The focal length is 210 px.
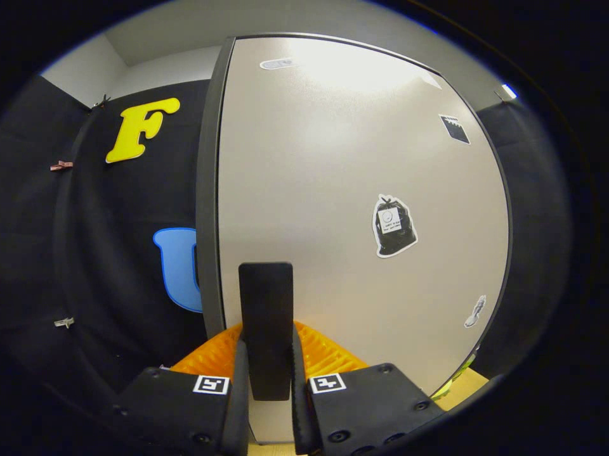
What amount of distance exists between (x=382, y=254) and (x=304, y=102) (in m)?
0.172

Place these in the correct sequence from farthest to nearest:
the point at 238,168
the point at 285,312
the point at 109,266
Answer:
the point at 109,266 > the point at 238,168 > the point at 285,312

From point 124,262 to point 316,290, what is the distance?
24.96 inches

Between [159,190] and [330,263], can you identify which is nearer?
[330,263]

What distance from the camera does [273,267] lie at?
106 millimetres

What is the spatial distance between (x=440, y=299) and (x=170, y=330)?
2.222 feet

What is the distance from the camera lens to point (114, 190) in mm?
462

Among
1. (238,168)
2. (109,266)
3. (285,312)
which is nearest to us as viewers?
(285,312)

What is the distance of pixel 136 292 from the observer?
44.6 centimetres

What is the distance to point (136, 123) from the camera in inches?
18.77

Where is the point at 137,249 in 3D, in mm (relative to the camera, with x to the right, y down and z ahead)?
(-492, 71, 473)

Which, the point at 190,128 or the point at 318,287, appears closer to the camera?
the point at 318,287

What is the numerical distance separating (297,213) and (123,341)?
2.605ft

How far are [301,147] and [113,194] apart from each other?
27.03 inches

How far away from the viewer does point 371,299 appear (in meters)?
0.168

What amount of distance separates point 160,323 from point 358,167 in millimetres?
684

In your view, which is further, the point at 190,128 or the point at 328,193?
the point at 190,128

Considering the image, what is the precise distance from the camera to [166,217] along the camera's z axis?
0.499 metres

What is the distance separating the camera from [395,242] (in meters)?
0.169

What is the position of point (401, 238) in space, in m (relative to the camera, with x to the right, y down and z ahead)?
(0.086, 0.010, 0.170)

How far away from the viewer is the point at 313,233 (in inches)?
6.19

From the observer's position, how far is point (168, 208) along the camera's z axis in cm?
50.3

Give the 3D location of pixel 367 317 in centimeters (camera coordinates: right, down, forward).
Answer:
(6.0, 9.1, 16.7)
